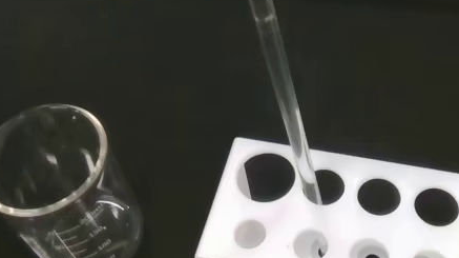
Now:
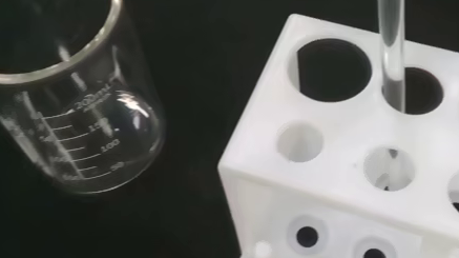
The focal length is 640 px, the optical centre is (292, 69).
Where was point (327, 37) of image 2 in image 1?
[262, 152]
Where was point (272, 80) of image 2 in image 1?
[226, 190]
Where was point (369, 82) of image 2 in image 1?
[293, 185]
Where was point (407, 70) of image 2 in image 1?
[318, 171]
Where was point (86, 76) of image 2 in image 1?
[86, 200]
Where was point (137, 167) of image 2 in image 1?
[125, 257]
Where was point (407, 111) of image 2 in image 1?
[321, 202]
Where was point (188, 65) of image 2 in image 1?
[156, 167]
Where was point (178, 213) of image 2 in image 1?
out of view
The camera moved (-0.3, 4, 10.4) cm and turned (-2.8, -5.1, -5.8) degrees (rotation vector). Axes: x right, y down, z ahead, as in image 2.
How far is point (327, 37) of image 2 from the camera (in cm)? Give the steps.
In image 1: (262, 152)
Lens distortion: small
With the camera's turn undone = (262, 152) rotated by (2.8, 5.1, 5.8) degrees = (312, 120)
Parallax in y = 120 - 37 = 83 px
Pixels from centre = 120 - 69 = 51 px
Depth = (focal length × move down - pixels from centre × move ahead) / parallax = (640 × 4 - 51 × 10.4) / 83 = (2560 - 530.4) / 83 = 2029.6 / 83 = 24.5 cm
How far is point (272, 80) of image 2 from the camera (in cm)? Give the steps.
In image 1: (226, 190)
Lens distortion: small
With the camera's turn undone = (226, 190) rotated by (2.8, 5.1, 5.8) degrees = (273, 153)
Parallax in y = 153 - 80 = 73 px
Pixels from centre = 153 - 69 = 84 px
Depth = (focal length × move down - pixels from centre × move ahead) / parallax = (640 × 4 - 84 × 10.4) / 73 = (2560 - 873.6) / 73 = 1686.4 / 73 = 23.1 cm
